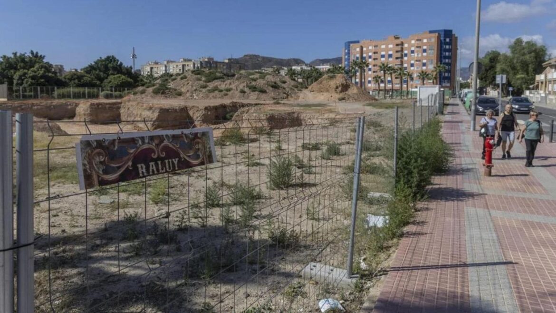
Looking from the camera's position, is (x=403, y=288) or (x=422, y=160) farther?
(x=422, y=160)

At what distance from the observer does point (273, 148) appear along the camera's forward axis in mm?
16906

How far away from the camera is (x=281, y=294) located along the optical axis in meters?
4.98

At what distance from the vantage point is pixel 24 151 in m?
1.84

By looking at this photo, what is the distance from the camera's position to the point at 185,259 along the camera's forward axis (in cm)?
576

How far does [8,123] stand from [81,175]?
59cm

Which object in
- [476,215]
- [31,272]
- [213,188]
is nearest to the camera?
[31,272]

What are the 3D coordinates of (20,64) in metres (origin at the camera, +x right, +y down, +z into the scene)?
(-34.73, -12.32, 65.56)

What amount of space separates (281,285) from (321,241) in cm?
165

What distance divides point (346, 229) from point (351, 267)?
1.57 metres

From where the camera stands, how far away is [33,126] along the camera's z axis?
1.95 m

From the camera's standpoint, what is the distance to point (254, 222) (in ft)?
24.9

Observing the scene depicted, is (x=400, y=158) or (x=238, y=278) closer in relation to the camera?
(x=238, y=278)

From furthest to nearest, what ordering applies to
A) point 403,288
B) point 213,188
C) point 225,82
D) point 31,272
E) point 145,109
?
point 225,82, point 145,109, point 213,188, point 403,288, point 31,272

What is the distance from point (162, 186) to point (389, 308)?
6.77 metres

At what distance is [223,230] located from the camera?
730cm

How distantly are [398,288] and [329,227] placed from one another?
2446mm

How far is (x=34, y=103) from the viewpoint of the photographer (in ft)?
149

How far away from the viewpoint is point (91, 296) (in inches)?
200

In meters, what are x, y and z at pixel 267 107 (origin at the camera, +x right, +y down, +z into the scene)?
(-1.01, -4.64, 45.94)

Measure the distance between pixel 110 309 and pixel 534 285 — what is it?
435 cm

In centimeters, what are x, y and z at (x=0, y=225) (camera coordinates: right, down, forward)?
(-104, 26, 182)
